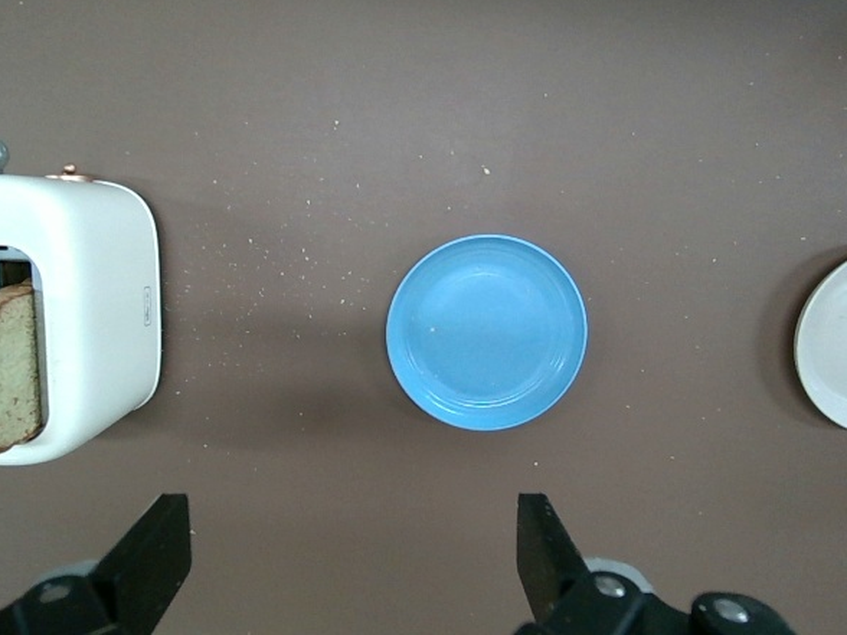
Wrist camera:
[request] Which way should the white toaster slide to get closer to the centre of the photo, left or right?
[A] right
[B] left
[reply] A
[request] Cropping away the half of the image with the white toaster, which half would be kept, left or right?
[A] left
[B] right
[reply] B
